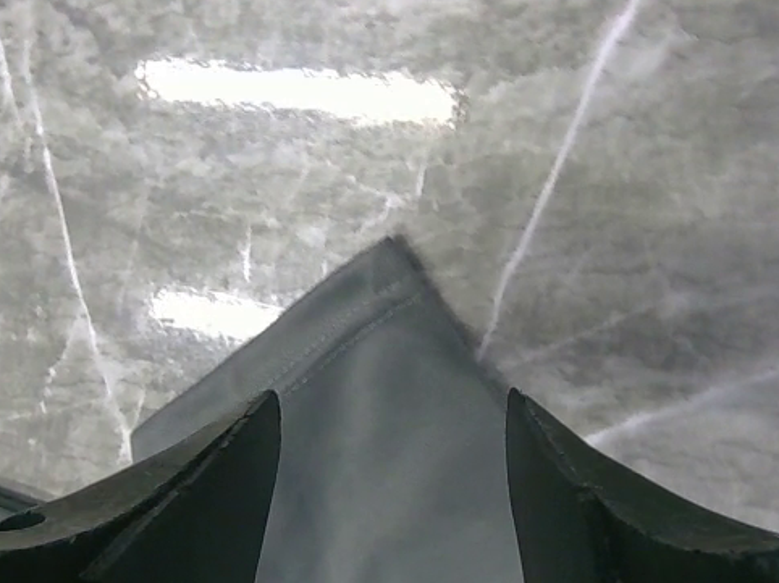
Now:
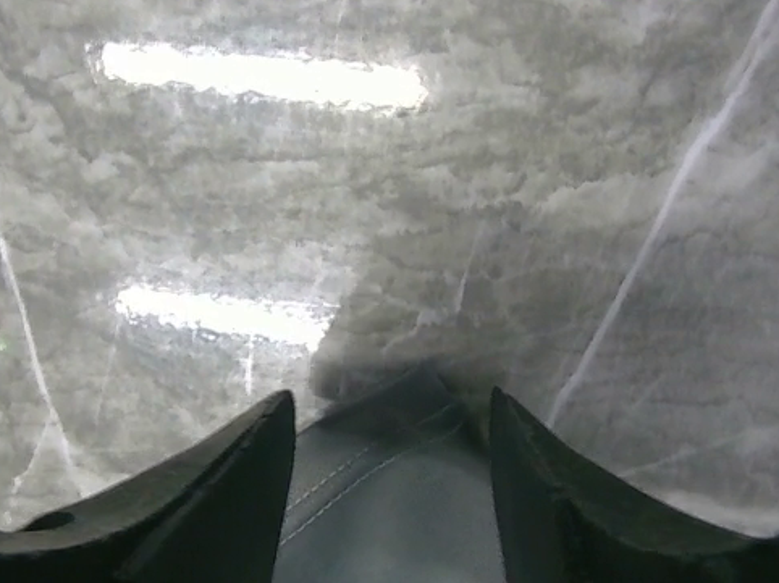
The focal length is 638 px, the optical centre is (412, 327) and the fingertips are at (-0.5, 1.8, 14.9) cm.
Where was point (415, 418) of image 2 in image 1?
[385, 294]
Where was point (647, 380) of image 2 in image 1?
[579, 252]
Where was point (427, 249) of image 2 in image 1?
[392, 141]
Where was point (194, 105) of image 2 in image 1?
[204, 26]
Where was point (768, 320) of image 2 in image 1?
[678, 193]
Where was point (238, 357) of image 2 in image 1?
[238, 247]
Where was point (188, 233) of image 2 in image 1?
[198, 136]
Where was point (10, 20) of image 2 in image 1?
out of view
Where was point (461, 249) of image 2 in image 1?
[420, 140]
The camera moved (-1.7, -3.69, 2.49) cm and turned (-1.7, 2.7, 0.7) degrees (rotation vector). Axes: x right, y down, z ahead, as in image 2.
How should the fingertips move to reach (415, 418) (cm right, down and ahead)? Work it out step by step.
Same point in image 1: (385, 294)
Lens distortion: small
Corrected for the turn = (385, 294) rotated by (1.7, -2.7, -0.7) degrees = (354, 275)
Shift in y = 275 - 418 = -143 px
Pixels from centre = 275 - 327 = -52 px
Depth = (focal length × move down - pixels from centre × move ahead) / shift = (638 × (-3.69) - (-52) × 2.49) / (-143) = (-2354.22 - (-129.48)) / (-143) = -2224.74 / (-143) = 15.6 cm
Right of the camera = (x - centre x) × depth / focal length = (415 - 412) × 15.6 / 638 = 0.1 cm
Down from the camera = (y - centre y) × depth / focal length = (418 - 327) × 15.6 / 638 = 2.2 cm
From the fingertips = (right, down, depth) - fingertips = (0.1, 2.2, 15.6) - (-0.5, 1.8, 14.9) = (0.6, 0.4, 0.7) cm
Between the fingers? yes
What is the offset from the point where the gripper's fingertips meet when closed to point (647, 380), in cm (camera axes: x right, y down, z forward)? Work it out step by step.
Same point in image 1: (579, 252)
Lens distortion: small
Corrected for the turn = (579, 252) rotated by (1.7, -2.7, -0.7) degrees = (547, 232)
Shift in y = 232 - 380 = -148 px
Pixels from centre = 232 - 327 = -95 px
Depth = (focal length × move down - pixels from centre × move ahead) / shift = (638 × (-3.69) - (-95) × 2.49) / (-148) = (-2354.22 - (-236.55)) / (-148) = -2117.67 / (-148) = 14.3 cm
Right of the camera = (x - centre x) × depth / focal length = (647 - 412) × 14.3 / 638 = 5.3 cm
Down from the camera = (y - centre y) × depth / focal length = (380 - 327) × 14.3 / 638 = 1.2 cm
From the fingertips = (right, down, depth) - fingertips = (5.3, 1.2, 14.3) - (-0.5, 1.8, 14.9) = (5.8, -0.6, -0.6) cm
Between the fingers? no
